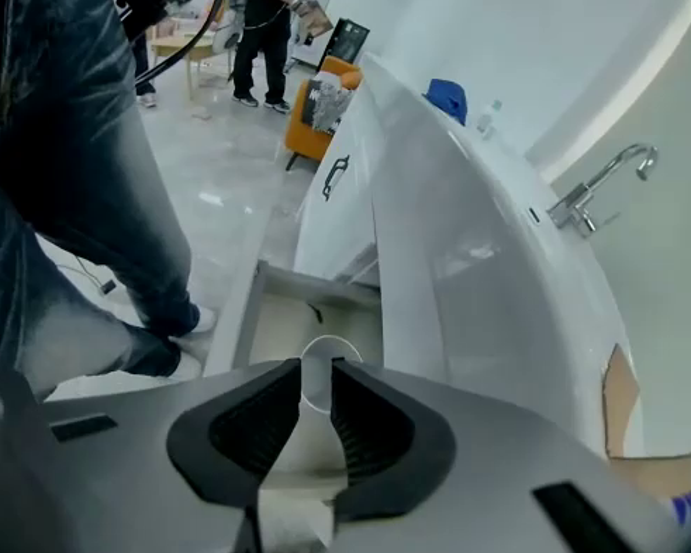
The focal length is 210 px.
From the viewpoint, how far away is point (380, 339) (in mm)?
347

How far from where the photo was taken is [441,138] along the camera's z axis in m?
0.124

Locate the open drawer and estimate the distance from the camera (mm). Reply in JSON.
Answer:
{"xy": [232, 317], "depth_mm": 151}

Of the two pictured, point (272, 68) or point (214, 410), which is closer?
point (214, 410)

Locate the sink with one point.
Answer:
[455,269]

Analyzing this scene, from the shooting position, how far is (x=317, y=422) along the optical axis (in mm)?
244

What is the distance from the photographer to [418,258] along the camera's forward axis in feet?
0.561

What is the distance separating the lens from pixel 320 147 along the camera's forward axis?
1.040 metres

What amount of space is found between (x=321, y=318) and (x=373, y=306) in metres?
0.082

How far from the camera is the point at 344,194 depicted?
1.368 feet

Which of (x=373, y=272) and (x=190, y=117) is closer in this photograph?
(x=373, y=272)

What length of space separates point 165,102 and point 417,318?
7.404 ft

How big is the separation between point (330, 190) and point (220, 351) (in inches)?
19.30

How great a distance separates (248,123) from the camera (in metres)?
1.255

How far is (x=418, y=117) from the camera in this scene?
0.150 metres

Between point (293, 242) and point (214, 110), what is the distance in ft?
4.568

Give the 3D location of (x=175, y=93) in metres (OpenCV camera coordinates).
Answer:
(-1.460, -1.614, 1.087)

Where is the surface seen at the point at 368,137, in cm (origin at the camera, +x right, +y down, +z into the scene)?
(5.0, -26.6, 35.9)

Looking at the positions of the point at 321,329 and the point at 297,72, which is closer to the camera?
the point at 321,329
